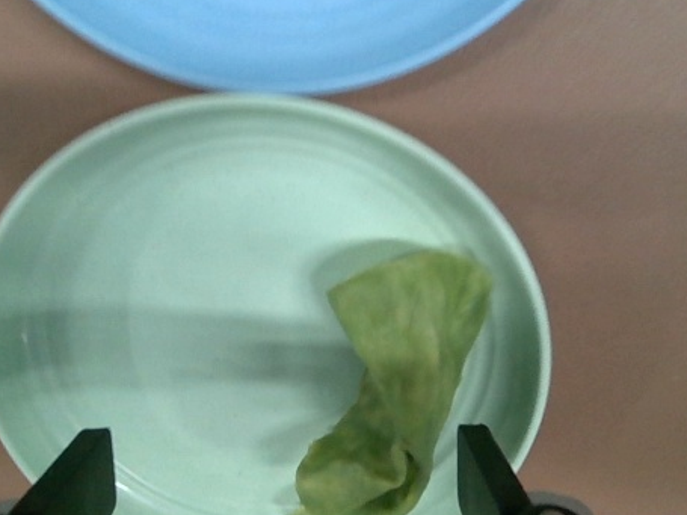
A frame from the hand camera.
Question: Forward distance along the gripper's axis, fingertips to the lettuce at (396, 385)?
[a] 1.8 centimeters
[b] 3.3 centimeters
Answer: [b]

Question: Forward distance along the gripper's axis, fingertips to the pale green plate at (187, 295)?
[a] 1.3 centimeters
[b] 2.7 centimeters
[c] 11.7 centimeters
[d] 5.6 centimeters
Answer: [d]

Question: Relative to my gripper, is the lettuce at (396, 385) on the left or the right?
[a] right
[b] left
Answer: [a]

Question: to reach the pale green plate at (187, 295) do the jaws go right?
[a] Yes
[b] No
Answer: [b]

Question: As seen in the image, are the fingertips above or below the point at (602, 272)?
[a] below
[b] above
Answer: [a]

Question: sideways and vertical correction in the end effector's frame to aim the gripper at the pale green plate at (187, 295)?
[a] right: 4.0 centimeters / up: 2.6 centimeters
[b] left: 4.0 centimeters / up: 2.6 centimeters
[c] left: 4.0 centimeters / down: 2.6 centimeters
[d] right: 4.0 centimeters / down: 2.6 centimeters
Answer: [b]

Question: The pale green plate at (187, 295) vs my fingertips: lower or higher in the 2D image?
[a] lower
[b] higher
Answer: [b]

